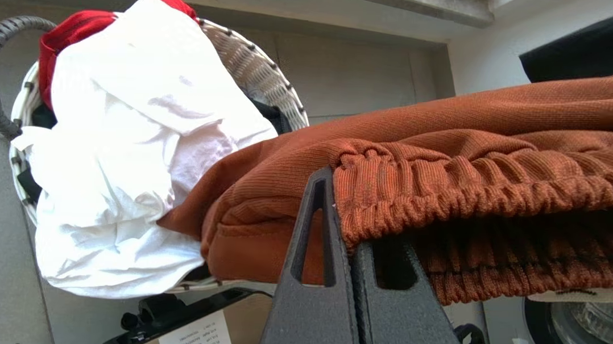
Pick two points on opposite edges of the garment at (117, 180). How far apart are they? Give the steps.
Physical size ≈ 32.6 cm
Endpoints: (56, 286), (203, 33)
Apparent size = √((203 - 56)² + (286 - 33)²) = 293 px
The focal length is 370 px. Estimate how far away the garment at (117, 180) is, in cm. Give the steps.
Depth = focal length × physical size / apparent size = 370 × 32.6 / 293 = 41.2 cm
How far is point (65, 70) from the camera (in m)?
0.37
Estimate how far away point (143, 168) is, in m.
0.40
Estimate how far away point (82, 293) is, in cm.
41.1
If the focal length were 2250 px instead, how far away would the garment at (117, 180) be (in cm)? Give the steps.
Depth = focal length × physical size / apparent size = 2250 × 32.6 / 293 = 250.3 cm
